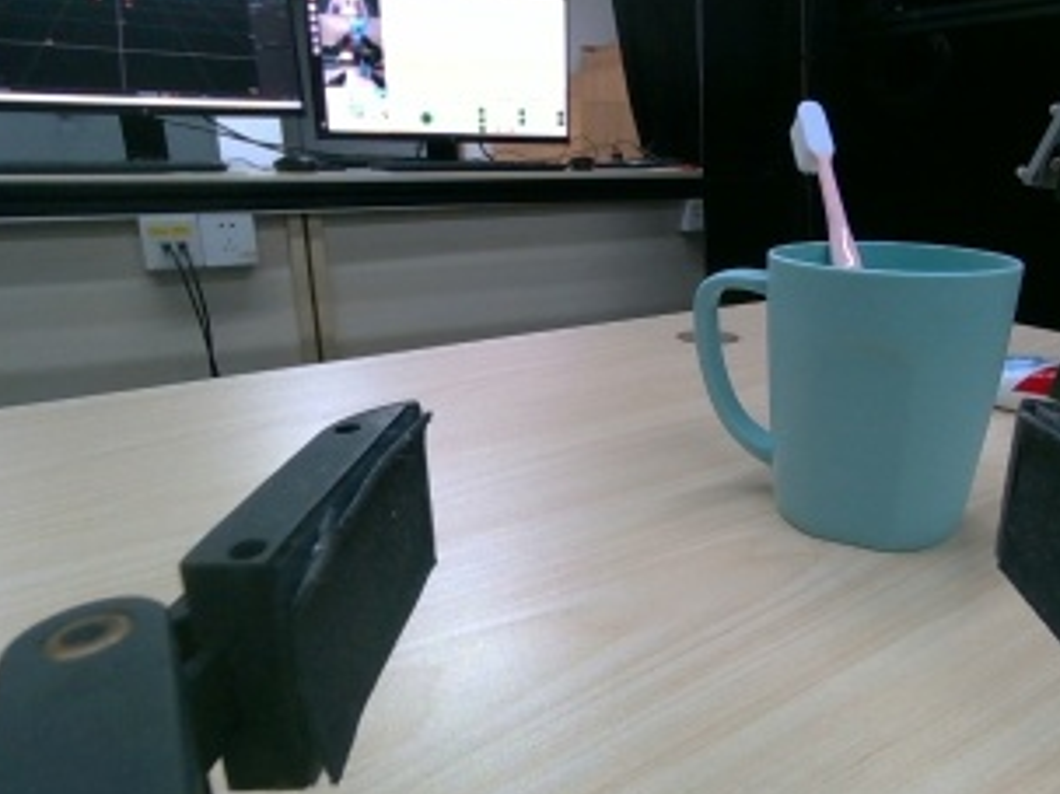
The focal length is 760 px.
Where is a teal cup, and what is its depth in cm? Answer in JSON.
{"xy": [890, 334], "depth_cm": 23.9}
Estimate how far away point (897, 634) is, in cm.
22.4
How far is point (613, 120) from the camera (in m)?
2.11
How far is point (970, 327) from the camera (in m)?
0.24
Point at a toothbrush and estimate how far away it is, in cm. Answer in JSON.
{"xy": [813, 141], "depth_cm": 32.1}
